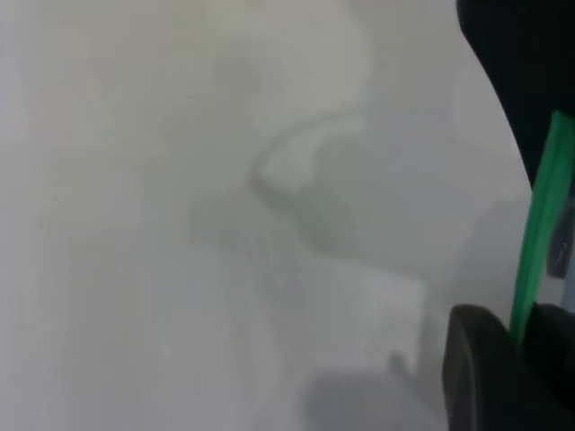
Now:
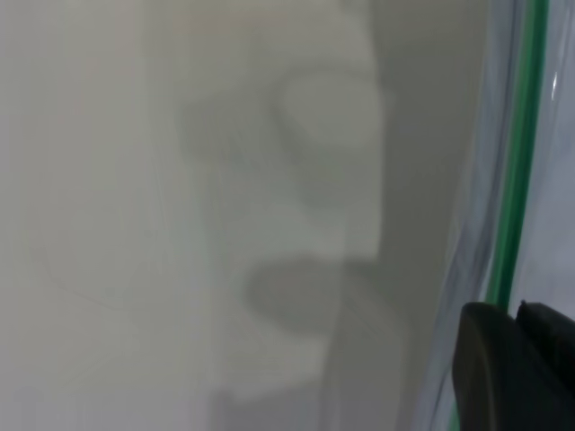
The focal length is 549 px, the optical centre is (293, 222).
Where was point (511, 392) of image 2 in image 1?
on the gripper
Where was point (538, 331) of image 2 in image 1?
on the gripper
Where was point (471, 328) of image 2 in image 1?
on the gripper
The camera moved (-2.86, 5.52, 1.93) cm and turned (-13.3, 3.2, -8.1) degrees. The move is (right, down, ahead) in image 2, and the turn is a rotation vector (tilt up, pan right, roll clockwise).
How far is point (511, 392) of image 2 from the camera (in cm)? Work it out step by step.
Match in image 1: it moves with the camera, so can't triangulate
Estimated depth ≈ 9.0 cm
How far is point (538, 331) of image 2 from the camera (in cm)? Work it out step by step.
Match in image 1: it moves with the camera, so can't triangulate
Estimated depth ≈ 11.1 cm
